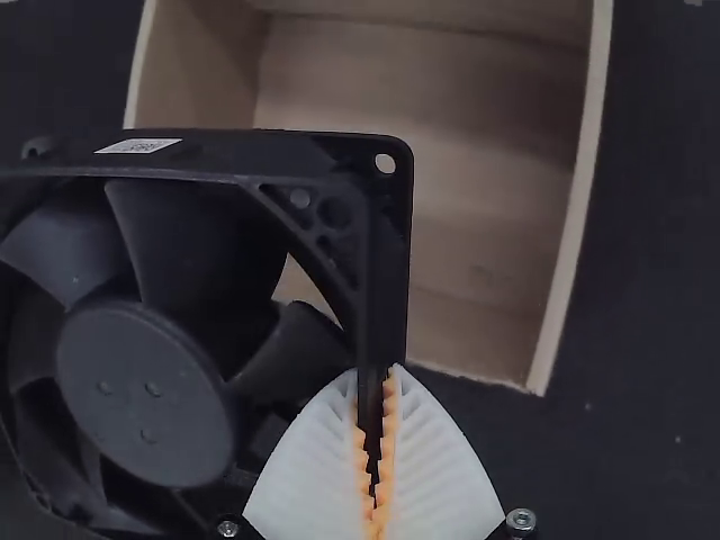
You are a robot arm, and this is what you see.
**Question:** Quick one: depth of the spot at pixel x=422, y=277?
**Answer:** 11.2 inches

**Question:** Which one's further back, the spot at pixel x=646, y=44 or the spot at pixel x=318, y=106?
**Answer:** the spot at pixel x=318, y=106

**Question:** Which has more distance from the camera: the spot at pixel x=66, y=102 or the spot at pixel x=638, y=313?
**Answer:** the spot at pixel x=66, y=102

**Question:** If I drew a straight line from the spot at pixel x=318, y=106 to the spot at pixel x=645, y=455, how long would it be?
**Answer:** 9.2 inches

**Question:** Estimate depth: the spot at pixel x=601, y=451.
**Answer:** 10.5 inches

